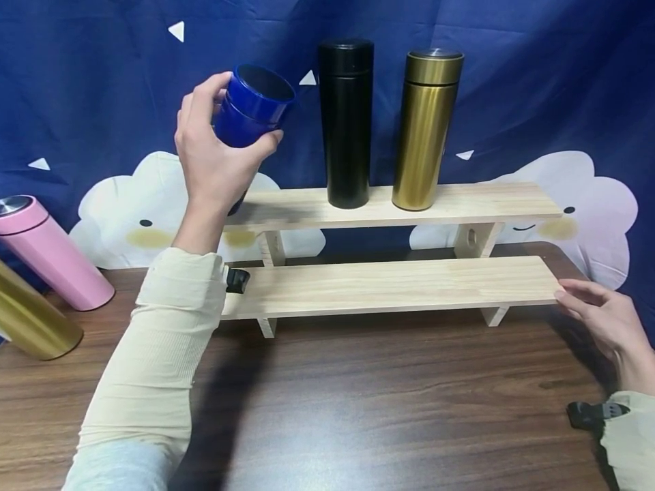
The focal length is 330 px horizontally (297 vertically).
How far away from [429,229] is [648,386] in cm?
40.5

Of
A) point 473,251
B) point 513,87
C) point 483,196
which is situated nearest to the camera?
point 513,87

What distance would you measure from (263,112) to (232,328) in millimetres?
388

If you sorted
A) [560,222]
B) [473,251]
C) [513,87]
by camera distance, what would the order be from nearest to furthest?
[513,87] < [473,251] < [560,222]

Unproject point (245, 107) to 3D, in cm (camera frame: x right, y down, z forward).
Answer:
(-8.4, -15.9, 34.5)

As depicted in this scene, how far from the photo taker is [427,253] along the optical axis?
2.287 feet

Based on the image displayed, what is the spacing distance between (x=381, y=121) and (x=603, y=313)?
41.3cm

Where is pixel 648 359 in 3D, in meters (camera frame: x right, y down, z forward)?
(0.364, 0.144, 0.339)

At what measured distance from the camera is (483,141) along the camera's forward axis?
18.30 inches

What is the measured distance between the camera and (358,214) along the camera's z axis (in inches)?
19.18

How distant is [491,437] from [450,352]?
0.418ft

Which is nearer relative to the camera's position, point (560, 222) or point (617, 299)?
point (617, 299)

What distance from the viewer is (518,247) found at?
67.6cm

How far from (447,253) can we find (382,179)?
0.268 m

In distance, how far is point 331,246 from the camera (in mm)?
652

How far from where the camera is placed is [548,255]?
641mm

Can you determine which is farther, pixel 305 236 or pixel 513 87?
pixel 305 236

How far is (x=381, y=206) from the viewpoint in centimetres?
49.8

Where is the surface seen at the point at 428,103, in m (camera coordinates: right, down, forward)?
(0.121, -0.190, 0.381)

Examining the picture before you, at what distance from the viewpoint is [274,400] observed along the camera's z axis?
460mm

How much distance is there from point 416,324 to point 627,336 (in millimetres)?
272

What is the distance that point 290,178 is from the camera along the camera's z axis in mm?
573

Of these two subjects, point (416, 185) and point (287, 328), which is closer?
point (416, 185)
